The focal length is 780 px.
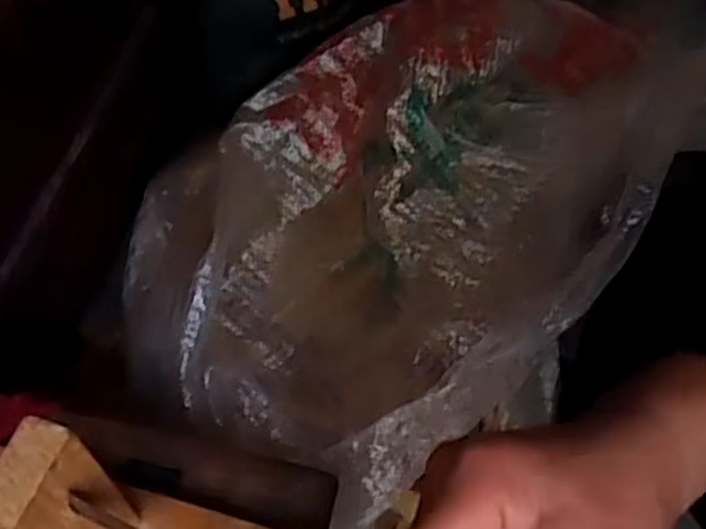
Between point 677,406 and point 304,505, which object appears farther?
point 304,505

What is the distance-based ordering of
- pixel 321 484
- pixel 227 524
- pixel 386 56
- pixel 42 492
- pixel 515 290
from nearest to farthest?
1. pixel 42 492
2. pixel 227 524
3. pixel 321 484
4. pixel 515 290
5. pixel 386 56

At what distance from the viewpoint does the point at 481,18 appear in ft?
1.508

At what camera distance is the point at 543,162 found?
466 millimetres

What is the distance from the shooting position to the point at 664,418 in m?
0.266

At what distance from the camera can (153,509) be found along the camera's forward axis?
1.176 ft

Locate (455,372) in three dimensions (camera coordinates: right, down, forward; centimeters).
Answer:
(5.1, 5.6, 38.7)

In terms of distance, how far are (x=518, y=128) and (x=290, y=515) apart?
0.276 metres

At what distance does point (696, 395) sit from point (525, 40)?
250 millimetres

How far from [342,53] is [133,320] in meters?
0.258

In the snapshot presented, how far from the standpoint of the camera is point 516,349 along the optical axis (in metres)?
0.381

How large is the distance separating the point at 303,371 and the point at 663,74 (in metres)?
0.278

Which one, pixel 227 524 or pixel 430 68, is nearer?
pixel 227 524

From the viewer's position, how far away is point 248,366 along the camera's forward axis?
0.492 m

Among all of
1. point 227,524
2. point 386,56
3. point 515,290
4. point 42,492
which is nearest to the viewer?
point 42,492

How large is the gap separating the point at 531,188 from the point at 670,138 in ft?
0.287

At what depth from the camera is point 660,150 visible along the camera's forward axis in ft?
1.530

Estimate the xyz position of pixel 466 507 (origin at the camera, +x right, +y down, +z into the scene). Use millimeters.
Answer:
(35, 75, 232)

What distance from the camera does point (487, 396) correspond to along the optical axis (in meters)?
0.384

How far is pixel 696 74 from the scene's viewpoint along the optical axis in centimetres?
44.9

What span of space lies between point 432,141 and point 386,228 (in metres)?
0.054

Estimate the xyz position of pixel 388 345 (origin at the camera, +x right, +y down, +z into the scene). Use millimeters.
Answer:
(21, 50, 456)

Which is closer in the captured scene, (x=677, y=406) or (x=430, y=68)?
(x=677, y=406)
